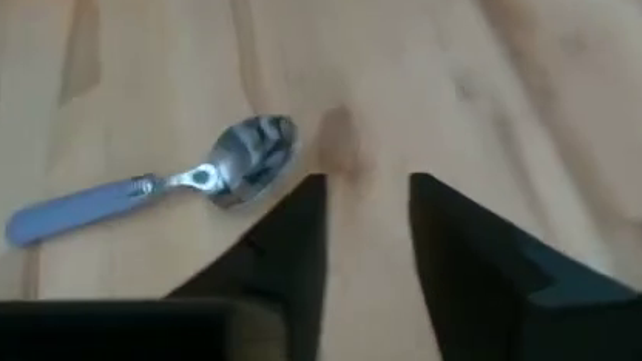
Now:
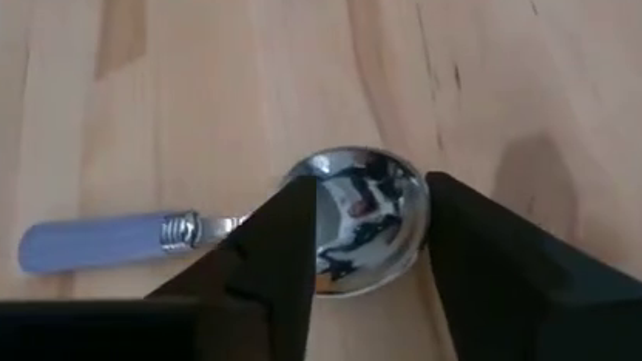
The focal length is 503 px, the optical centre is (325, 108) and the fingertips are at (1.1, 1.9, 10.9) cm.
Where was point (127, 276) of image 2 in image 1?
[83, 239]
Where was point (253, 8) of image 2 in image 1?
[177, 44]
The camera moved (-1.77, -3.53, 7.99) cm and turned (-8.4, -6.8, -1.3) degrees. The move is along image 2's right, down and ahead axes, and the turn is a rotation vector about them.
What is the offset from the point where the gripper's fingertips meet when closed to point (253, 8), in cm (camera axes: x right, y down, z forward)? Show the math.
Match in image 1: (177, 44)
Lens distortion: small
With the camera's turn undone = (177, 44) rotated by (8.4, 6.8, 1.3) degrees = (239, -33)
Shift in y = -33 - 8 = -41 px
Pixels from centre = -33 - 108 = -141 px
Depth = (focal length * move down - pixels from centre * move ahead) / shift = (503 * (-3.53) - (-141) * 7.99) / (-41) = (-1775.59 - (-1126.59)) / (-41) = -649 / (-41) = 15.8 cm
Right of the camera = (x - centre x) * depth / focal length = (253 - 325) * 15.8 / 503 = -2.3 cm
Down from the camera = (y - centre y) * depth / focal length = (8 - 108) * 15.8 / 503 = -3.1 cm
Offset = (right, down, depth) - fingertips = (-2.3, -3.1, 15.8) - (1.1, 1.9, 10.9) = (-3.4, -5.0, 4.9) cm
If I closed now, would that point be between the fingertips? no
